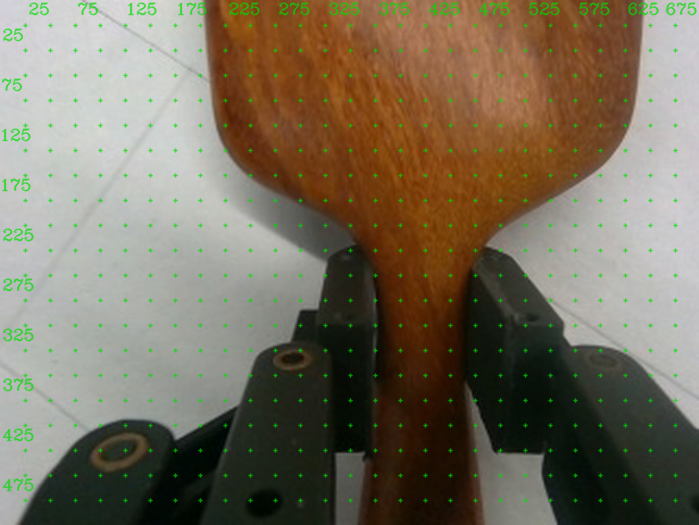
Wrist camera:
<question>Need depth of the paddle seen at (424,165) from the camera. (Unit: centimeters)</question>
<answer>8.2 centimetres.</answer>
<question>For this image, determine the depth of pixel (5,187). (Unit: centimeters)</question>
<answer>13.1 centimetres.</answer>
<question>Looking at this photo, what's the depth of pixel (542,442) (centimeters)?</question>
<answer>7.6 centimetres.</answer>
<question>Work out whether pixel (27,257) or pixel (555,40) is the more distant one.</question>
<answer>Pixel (27,257).</answer>
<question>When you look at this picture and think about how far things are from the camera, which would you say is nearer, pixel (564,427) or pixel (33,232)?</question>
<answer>Pixel (564,427).</answer>
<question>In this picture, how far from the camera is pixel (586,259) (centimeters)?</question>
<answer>11.6 centimetres.</answer>
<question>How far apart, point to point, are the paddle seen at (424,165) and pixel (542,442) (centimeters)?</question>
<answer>5.0 centimetres.</answer>
